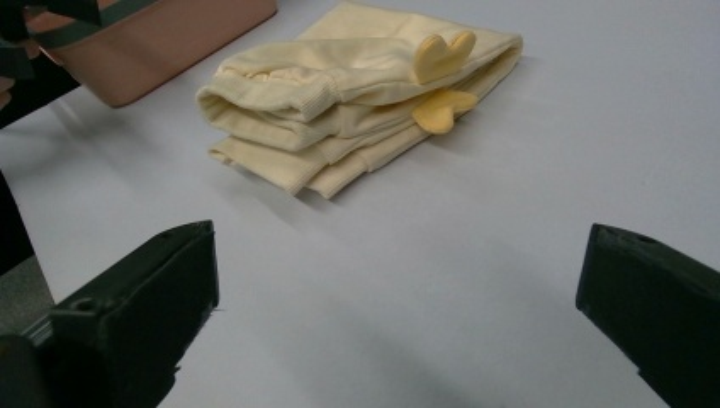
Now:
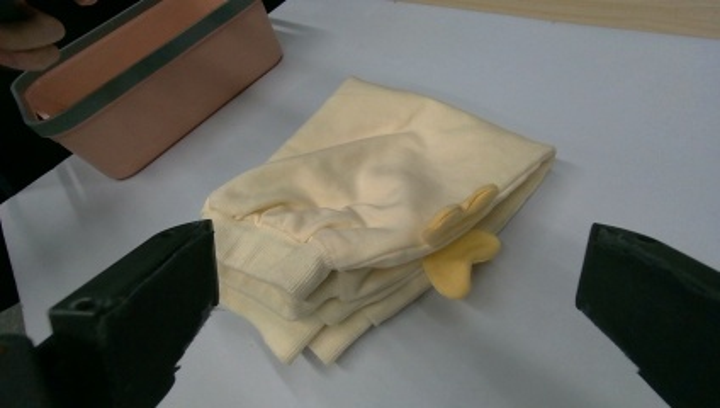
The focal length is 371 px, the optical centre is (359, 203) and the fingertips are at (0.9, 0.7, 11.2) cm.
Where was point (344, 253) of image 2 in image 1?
[347, 78]
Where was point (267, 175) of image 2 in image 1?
[274, 51]
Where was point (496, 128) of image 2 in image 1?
[472, 26]
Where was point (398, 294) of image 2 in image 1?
[390, 141]
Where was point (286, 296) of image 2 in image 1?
[292, 126]
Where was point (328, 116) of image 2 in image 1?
[326, 25]
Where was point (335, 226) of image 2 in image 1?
[338, 68]
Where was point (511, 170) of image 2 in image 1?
[486, 45]
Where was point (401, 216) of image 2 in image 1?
[394, 64]
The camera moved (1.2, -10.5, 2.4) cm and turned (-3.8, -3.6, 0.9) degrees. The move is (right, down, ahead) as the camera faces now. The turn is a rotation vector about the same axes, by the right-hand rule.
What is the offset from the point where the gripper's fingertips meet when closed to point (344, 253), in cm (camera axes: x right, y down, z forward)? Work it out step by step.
Match in image 1: (347, 78)
Lens distortion: small
Without the rotation = (347, 78) rotated by (3.8, 3.6, -0.9) degrees = (368, 50)
Disparity in y = 50 − 253 = -203 px
Pixels from centre = 50 − 203 = -153 px
Depth = (focal length × move down − pixels from centre × move ahead) / disparity = (371 × (-10.5) − (-153) × 2.4) / (-203) = (-3895.5 − (-367.2)) / (-203) = -3528.3 / (-203) = 17.4 cm
Right of the camera = (x − centre x) × depth / focal length = (344 − 359) × 17.4 / 371 = -0.7 cm
Down from the camera = (y − centre y) × depth / focal length = (253 − 203) × 17.4 / 371 = 2.3 cm
Offset = (right, down, depth) − fingertips = (-0.7, 2.3, 17.4) − (0.9, 0.7, 11.2) = (-1.6, 1.6, 6.2) cm
Between the fingers? no
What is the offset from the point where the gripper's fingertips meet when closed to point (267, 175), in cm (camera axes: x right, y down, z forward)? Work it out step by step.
Match in image 1: (274, 51)
Lens distortion: small
Without the rotation = (274, 51) rotated by (3.8, 3.6, -0.9) degrees = (293, 25)
Disparity in y = 25 − 175 = -150 px
Pixels from centre = 25 − 203 = -178 px
Depth = (focal length × move down − pixels from centre × move ahead) / disparity = (371 × (-10.5) − (-178) × 2.4) / (-150) = (-3895.5 − (-427.2)) / (-150) = -3468.3 / (-150) = 23.1 cm
Right of the camera = (x − centre x) × depth / focal length = (267 − 359) × 23.1 / 371 = -5.7 cm
Down from the camera = (y − centre y) × depth / focal length = (175 − 203) × 23.1 / 371 = -1.7 cm
Offset = (right, down, depth) − fingertips = (-5.7, -1.7, 23.1) − (0.9, 0.7, 11.2) = (-6.6, -2.4, 11.9) cm
Between the fingers? no
